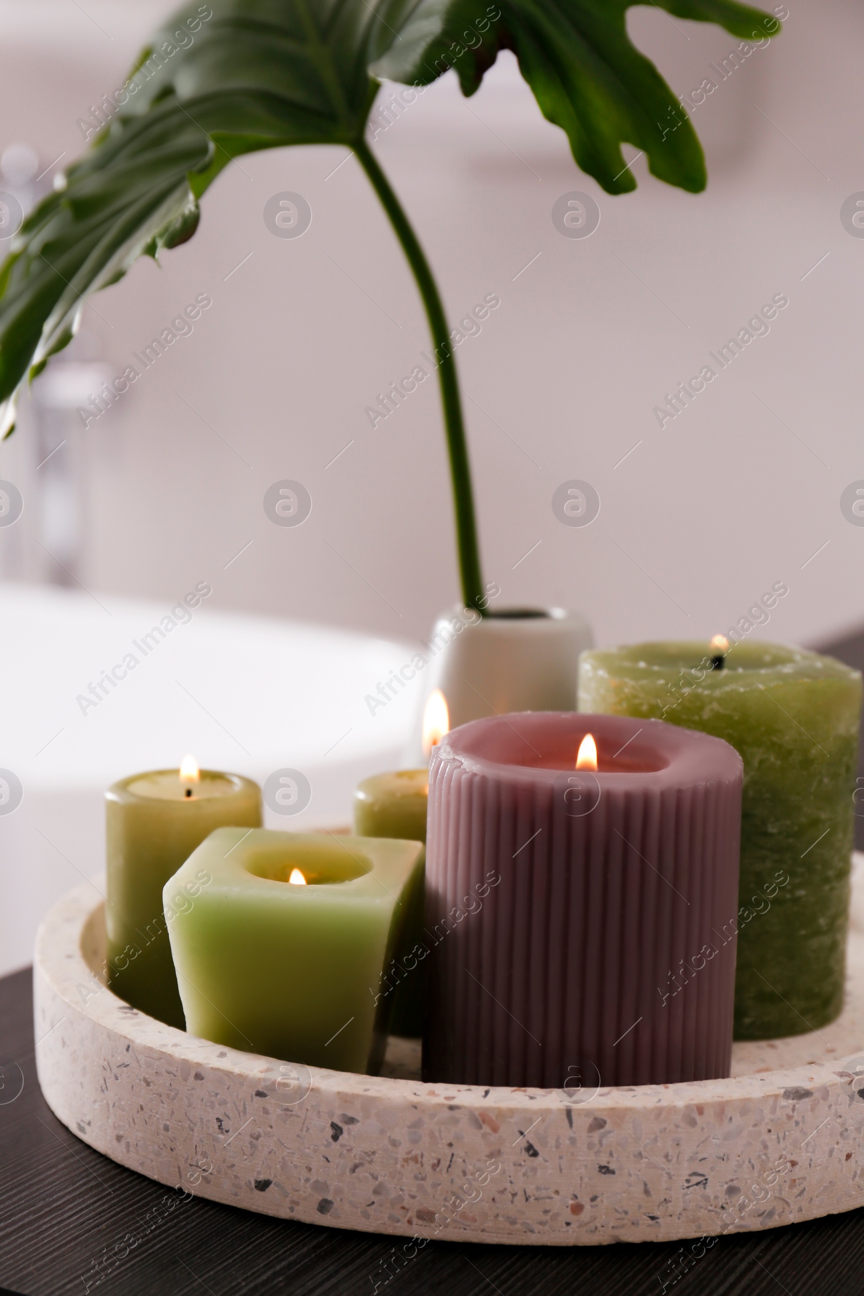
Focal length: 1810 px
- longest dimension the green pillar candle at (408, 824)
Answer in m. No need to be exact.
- 0.07 m
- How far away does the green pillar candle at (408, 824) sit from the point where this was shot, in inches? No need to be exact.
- 19 in
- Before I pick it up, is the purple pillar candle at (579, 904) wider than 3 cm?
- Yes
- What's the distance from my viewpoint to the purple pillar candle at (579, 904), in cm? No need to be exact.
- 40 cm
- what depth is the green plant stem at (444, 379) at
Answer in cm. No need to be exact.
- 51 cm
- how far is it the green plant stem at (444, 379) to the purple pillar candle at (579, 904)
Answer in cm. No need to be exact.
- 17 cm
